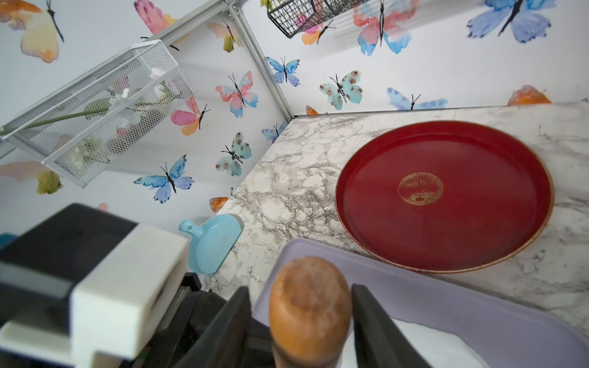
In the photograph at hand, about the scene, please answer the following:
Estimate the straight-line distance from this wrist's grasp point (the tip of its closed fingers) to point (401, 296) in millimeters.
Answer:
258

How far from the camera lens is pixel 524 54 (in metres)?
0.361

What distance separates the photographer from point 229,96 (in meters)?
0.678

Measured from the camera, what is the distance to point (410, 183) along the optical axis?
1.266ft

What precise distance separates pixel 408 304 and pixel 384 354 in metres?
0.265

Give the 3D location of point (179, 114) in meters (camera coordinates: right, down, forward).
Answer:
(-0.334, -0.182, 0.590)

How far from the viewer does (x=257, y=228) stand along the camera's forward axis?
0.506 meters

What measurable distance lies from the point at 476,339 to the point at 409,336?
68mm

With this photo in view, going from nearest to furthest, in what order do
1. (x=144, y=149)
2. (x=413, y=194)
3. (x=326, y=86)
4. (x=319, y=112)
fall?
(x=413, y=194)
(x=144, y=149)
(x=326, y=86)
(x=319, y=112)

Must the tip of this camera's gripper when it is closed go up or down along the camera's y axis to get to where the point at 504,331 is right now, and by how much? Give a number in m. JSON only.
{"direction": "down", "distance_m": 0.101}

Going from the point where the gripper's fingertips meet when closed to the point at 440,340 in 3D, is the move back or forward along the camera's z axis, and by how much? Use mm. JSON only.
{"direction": "forward", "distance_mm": 146}

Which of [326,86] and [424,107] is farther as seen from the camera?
[326,86]

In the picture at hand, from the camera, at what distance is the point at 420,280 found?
28.6 centimetres

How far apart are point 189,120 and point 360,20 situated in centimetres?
51.4

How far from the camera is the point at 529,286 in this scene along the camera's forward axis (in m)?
0.238

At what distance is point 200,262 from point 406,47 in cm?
67.7

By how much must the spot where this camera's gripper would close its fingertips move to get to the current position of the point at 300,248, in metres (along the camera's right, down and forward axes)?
(0.009, 0.070, 0.311)

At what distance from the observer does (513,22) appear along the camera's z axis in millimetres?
345

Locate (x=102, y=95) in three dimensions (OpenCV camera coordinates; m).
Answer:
(-0.401, -0.168, 0.426)

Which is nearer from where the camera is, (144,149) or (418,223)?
(418,223)

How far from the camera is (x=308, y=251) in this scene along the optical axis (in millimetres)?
392

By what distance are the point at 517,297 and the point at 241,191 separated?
0.590m

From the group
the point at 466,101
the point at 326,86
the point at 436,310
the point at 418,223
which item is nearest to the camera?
the point at 436,310

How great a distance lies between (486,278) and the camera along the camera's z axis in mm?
259

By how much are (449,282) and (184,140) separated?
672 mm

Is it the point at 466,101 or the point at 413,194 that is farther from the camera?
the point at 466,101

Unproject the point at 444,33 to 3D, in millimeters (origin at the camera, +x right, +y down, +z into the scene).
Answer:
(293, -276, 406)
